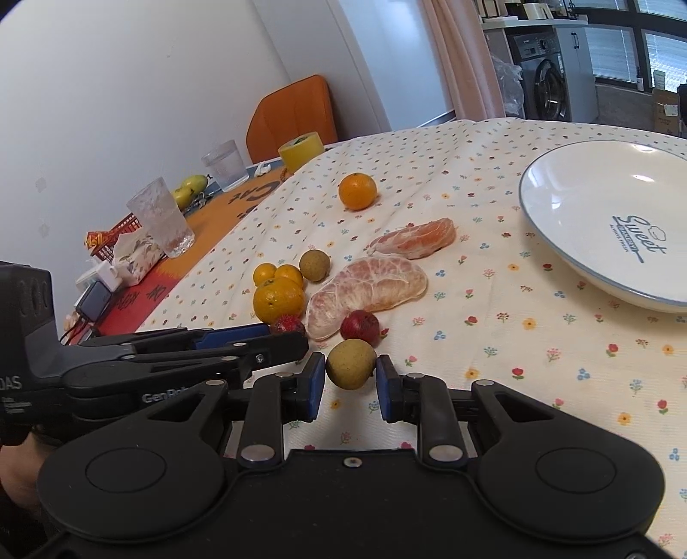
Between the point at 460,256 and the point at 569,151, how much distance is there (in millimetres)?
148

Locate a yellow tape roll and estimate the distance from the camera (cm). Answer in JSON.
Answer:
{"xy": [301, 151], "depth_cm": 52.1}

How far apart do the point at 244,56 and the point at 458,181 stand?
125.4cm

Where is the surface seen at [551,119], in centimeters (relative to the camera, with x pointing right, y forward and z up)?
(110.7, 136.1, 91.5)

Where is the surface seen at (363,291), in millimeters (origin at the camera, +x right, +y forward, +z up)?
(7, 220, -5)

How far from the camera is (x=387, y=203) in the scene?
33.0cm

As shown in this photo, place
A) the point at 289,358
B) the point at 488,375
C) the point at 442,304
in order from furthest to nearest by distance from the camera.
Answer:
the point at 442,304
the point at 289,358
the point at 488,375

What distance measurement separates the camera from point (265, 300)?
228 mm

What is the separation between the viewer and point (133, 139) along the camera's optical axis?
3.059 feet

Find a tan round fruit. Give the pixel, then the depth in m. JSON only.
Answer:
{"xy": [351, 363], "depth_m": 0.134}

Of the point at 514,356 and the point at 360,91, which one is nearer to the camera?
the point at 514,356

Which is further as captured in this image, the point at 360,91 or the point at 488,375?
the point at 360,91

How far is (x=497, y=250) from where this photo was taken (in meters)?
0.216

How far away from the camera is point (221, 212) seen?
0.552 meters

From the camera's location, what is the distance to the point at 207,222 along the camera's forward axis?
54.8cm

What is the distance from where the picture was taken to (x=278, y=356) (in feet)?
0.573

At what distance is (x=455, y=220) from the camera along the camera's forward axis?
0.259 metres

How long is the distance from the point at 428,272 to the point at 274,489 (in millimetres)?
201

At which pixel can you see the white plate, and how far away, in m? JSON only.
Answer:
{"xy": [601, 202], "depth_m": 0.198}

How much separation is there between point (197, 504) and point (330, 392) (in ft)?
0.482
